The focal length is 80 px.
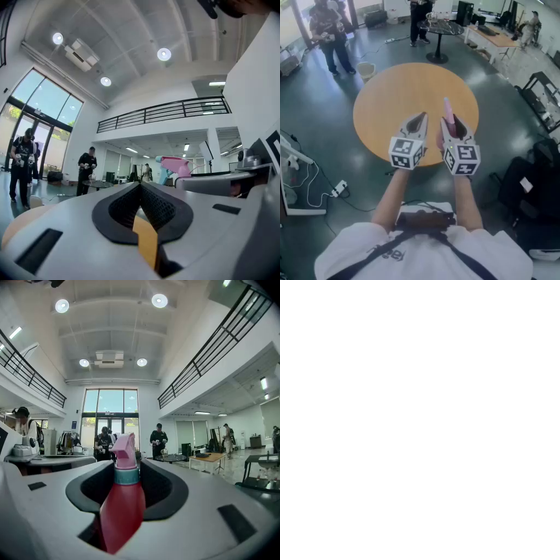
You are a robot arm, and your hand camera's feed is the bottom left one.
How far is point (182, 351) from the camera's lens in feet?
7.086

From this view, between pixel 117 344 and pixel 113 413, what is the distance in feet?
9.693

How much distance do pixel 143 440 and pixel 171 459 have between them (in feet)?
6.908

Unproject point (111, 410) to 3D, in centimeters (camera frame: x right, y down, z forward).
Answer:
(-132.1, -44.7, 365.1)

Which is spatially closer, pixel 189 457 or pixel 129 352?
pixel 189 457

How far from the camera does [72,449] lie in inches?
97.95

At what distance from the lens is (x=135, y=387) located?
3.977m

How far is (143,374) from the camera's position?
391.1cm

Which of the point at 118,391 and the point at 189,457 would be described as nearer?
the point at 189,457

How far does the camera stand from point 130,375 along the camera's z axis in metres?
3.750

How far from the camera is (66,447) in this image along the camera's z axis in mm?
2456

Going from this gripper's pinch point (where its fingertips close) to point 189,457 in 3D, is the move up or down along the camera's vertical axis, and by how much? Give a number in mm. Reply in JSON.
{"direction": "down", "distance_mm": 1001}

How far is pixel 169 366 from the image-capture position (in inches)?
117.75

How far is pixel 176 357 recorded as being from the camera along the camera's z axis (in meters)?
2.514

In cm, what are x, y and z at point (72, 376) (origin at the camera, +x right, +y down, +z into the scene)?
(-336.3, -229.6, 312.8)

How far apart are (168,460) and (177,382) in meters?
2.431

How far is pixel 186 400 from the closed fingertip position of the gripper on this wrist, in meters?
2.586

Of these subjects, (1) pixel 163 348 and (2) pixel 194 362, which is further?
(1) pixel 163 348

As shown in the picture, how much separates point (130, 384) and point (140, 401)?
1.016 meters

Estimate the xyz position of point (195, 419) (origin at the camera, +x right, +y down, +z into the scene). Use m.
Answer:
(3.092, -0.047, 4.230)

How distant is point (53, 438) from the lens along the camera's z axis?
8.083 feet

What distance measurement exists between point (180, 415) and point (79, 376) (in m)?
5.447

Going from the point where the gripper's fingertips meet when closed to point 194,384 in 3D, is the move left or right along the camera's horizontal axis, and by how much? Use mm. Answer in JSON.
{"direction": "right", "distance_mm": 1433}

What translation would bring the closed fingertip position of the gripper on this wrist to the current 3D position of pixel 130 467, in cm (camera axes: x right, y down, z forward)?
(1.0, 0.2, -1.8)

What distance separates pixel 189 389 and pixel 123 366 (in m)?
3.201
